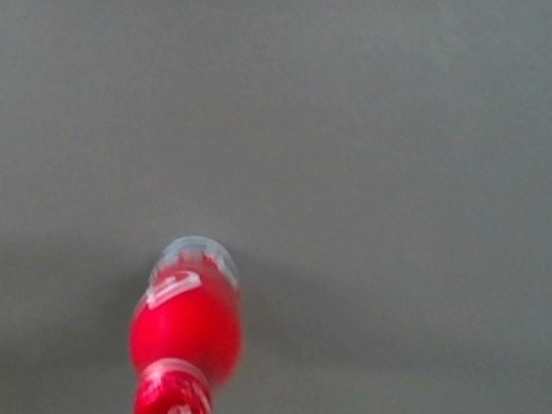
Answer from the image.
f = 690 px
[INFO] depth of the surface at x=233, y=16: 38 cm.
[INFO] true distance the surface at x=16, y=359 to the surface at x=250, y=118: 20 cm.
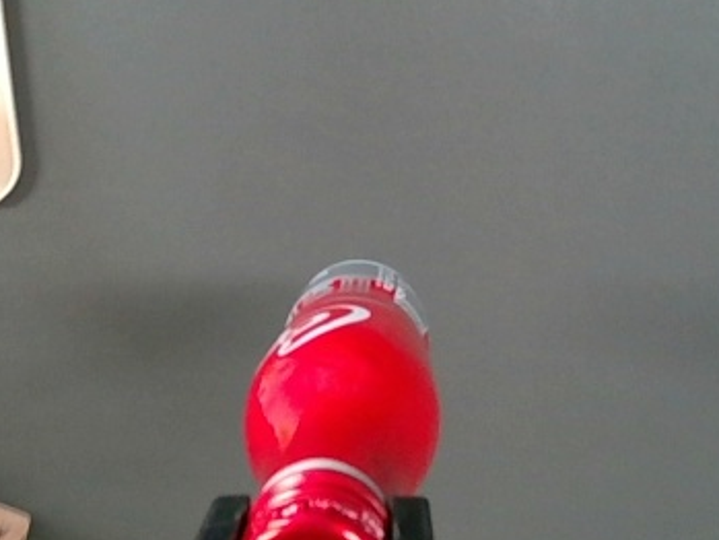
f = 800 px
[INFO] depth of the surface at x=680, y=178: 54 cm.
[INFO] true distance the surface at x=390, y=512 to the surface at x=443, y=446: 46 cm.
